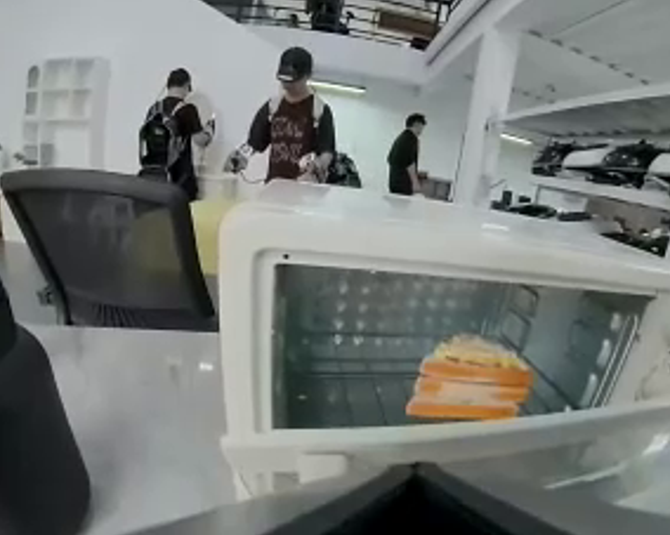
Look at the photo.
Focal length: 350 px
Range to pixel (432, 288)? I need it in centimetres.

46.6 centimetres.

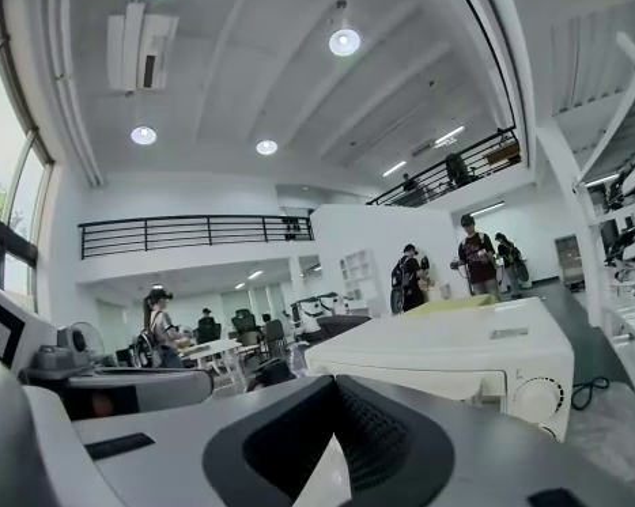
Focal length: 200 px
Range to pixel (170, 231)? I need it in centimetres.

408.3 centimetres.

